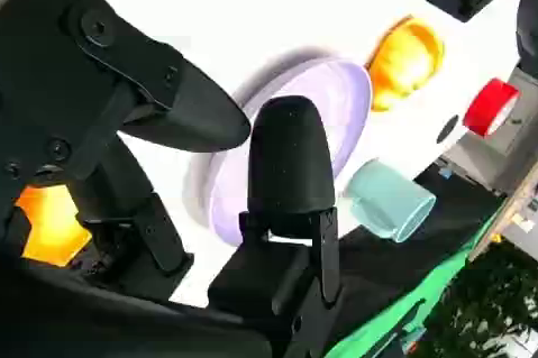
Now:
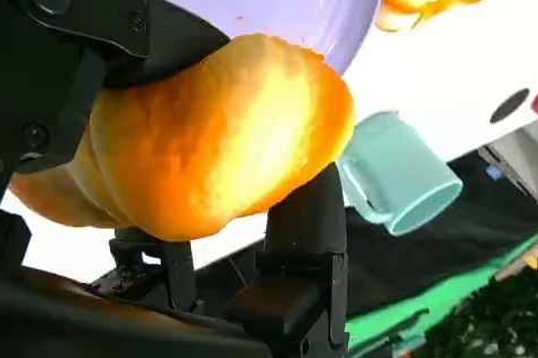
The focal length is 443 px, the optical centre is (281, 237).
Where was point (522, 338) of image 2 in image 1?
[507, 309]
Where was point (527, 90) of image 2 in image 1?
[457, 115]
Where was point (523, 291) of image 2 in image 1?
[496, 265]
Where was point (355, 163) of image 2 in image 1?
[361, 199]
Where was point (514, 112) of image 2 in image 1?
[452, 131]
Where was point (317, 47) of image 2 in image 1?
[334, 140]
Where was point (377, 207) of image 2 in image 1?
[384, 225]
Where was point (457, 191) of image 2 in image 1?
[433, 202]
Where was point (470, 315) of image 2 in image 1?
[455, 301]
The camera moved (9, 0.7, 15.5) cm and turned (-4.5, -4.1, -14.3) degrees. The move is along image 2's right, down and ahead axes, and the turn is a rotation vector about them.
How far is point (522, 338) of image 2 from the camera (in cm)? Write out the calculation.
Match in image 1: (507, 309)
Lens distortion: small
With the camera's turn undone = (507, 309) rotated by (4.5, 4.1, 14.3) degrees = (523, 335)
Disparity in y = 335 − 338 = -3 px, too small to triangulate
Depth by eye ≈ 364.5 cm
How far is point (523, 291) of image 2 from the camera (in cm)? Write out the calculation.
Match in image 1: (496, 265)
Lens distortion: small
With the camera's turn undone = (496, 265) rotated by (4.5, 4.1, 14.3) degrees = (525, 289)
Disparity in x = 525 − 523 = 2 px, too small to triangulate
Depth by eye ≈ 360.8 cm
